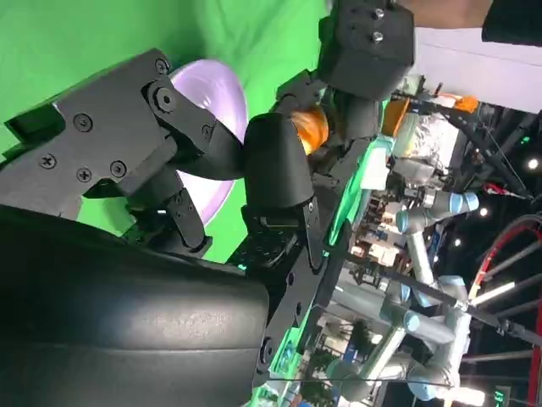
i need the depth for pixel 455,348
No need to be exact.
103 cm.
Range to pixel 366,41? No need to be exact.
20 cm.
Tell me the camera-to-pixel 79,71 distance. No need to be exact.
22 cm.
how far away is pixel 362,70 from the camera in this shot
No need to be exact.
21 cm.
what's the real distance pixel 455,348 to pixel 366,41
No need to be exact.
111 cm.
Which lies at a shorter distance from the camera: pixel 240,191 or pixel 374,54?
Pixel 374,54.
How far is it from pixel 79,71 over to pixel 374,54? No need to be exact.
19 cm.
